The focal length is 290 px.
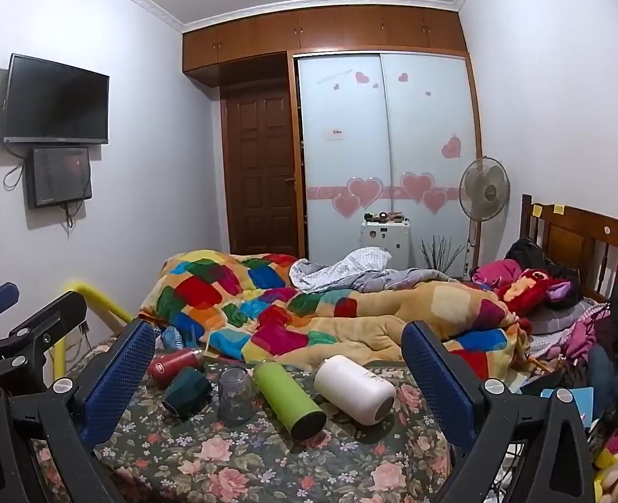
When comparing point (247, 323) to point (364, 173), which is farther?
point (364, 173)

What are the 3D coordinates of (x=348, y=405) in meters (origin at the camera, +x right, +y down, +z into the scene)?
(0.069, 0.245, 0.425)

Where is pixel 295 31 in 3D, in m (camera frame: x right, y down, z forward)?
(-0.052, -1.803, 1.933)

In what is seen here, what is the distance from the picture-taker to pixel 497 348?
0.664 metres

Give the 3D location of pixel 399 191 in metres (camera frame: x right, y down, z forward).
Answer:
(0.713, -0.456, 2.204)

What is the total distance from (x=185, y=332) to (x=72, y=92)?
1337 millimetres

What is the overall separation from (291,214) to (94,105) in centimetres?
211.5

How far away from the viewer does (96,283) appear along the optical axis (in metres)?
1.348

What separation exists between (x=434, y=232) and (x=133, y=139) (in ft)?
7.682

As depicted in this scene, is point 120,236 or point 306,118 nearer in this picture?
point 120,236

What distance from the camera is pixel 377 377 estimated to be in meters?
0.439

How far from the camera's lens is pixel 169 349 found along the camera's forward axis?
79.8 centimetres

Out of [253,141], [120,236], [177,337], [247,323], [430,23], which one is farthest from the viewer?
[253,141]

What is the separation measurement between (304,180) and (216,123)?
1340mm

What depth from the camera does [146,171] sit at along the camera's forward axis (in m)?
1.808

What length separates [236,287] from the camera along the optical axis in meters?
1.141

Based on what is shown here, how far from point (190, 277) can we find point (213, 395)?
615mm

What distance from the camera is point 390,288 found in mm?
977

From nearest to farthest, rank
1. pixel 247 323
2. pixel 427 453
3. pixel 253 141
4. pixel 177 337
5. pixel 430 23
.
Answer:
pixel 427 453
pixel 177 337
pixel 247 323
pixel 430 23
pixel 253 141

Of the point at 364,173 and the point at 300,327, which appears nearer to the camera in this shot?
the point at 300,327

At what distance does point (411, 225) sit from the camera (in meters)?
2.243

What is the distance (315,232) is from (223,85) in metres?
1.892

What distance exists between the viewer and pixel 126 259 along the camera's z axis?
162.7cm
